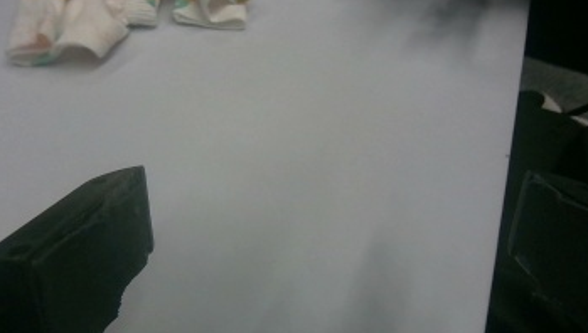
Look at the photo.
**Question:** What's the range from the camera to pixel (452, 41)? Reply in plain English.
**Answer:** 294mm, roughly.

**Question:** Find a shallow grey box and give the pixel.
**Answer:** I don't see any shallow grey box in this image.

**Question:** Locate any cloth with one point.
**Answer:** (120, 5)

